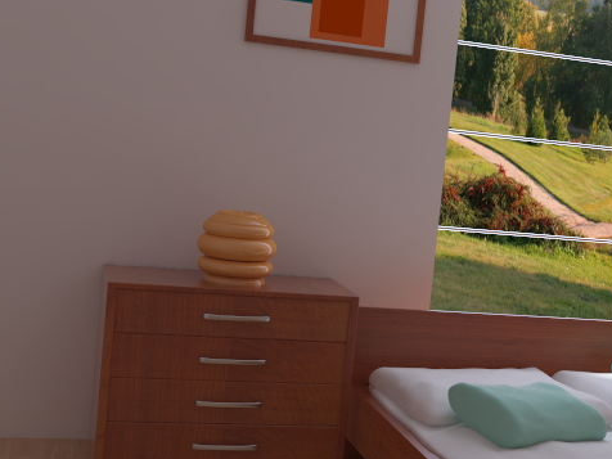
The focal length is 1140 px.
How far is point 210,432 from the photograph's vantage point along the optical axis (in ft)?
12.4

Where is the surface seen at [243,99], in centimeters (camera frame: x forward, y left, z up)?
(409, 22, 46)

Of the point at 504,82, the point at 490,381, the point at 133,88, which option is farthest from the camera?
the point at 504,82

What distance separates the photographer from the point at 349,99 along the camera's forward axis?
4161 mm

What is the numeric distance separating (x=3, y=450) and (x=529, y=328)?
73.4 inches

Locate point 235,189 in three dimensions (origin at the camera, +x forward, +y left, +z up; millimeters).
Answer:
(4115, 245, 141)

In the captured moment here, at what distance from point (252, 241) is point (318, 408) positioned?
0.60 meters

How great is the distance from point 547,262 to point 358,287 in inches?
105

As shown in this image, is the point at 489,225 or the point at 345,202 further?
the point at 489,225

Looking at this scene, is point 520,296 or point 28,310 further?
point 520,296

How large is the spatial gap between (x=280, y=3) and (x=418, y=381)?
142 cm

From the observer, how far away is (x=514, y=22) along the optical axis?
644 cm

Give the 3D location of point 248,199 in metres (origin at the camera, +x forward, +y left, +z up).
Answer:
(4.13, 0.20, 0.10)

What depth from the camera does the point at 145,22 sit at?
3.99m

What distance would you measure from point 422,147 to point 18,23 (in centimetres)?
146

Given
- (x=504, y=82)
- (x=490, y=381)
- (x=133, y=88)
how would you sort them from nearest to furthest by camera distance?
(x=490, y=381), (x=133, y=88), (x=504, y=82)

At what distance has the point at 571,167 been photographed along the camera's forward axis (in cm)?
656

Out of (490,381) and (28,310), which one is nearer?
(490,381)

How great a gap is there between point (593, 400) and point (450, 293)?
290 centimetres

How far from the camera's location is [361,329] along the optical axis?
4.00 metres

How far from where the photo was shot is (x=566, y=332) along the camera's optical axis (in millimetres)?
4169

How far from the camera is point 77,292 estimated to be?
4.04 meters

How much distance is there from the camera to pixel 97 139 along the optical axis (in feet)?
13.1
